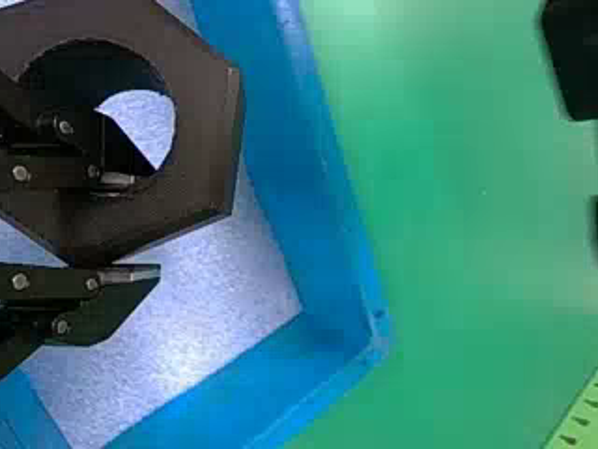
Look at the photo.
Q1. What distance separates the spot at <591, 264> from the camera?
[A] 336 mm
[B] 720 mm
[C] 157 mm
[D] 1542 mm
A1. B

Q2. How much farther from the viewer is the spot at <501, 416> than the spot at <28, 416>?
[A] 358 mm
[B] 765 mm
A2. A

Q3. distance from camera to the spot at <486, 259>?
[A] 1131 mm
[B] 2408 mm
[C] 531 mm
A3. C

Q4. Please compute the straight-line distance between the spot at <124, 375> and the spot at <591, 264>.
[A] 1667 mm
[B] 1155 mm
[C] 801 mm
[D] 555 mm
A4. C

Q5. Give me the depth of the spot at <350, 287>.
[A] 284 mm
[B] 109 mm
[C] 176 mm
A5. A

